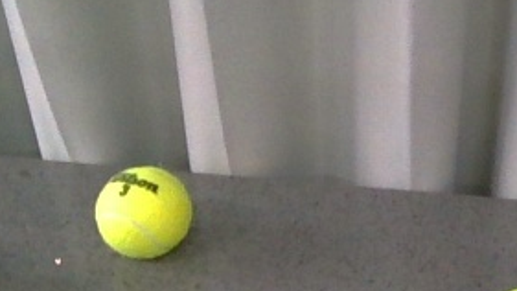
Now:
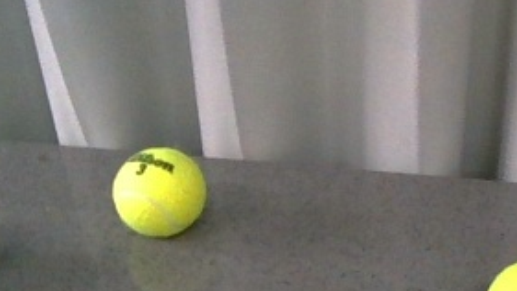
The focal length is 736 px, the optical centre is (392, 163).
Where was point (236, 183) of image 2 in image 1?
[223, 200]
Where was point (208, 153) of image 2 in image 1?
[195, 168]
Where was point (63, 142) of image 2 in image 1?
[45, 157]
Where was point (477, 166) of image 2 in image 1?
[471, 182]
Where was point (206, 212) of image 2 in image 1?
[193, 232]
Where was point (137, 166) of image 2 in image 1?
[120, 186]
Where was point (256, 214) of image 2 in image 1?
[244, 233]
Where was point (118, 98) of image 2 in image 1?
[102, 111]
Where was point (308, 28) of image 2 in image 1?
[297, 40]
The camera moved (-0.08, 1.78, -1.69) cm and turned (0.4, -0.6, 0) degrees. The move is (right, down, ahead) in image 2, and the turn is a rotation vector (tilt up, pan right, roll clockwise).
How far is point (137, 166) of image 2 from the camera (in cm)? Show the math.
In image 1: (120, 186)
Lens distortion: small
Without the rotation = (120, 186) rotated by (-0.4, 0.6, 0) degrees = (129, 191)
Disparity in y = 191 - 166 = 25 px
Pixels from centre = 191 - 163 = 28 px
Depth = (focal length · move down - pixels from centre · move ahead) / disparity = (736 · 1.78 - 28 · (-1.69)) / 25 = (1310.08 - (-47.32)) / 25 = 1357.4 / 25 = 54.3 cm
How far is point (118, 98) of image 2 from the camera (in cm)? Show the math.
In image 1: (102, 111)
Lens distortion: small
Without the rotation = (102, 111) rotated by (-0.4, 0.6, 0) degrees = (111, 116)
Disparity in y = 116 - 98 = 18 px
Pixels from centre = 116 - 163 = -47 px
Depth = (focal length · move down - pixels from centre · move ahead) / disparity = (736 · 1.78 - (-47) · (-1.69)) / 18 = (1310.08 - 79.43) / 18 = 1230.65 / 18 = 68.4 cm
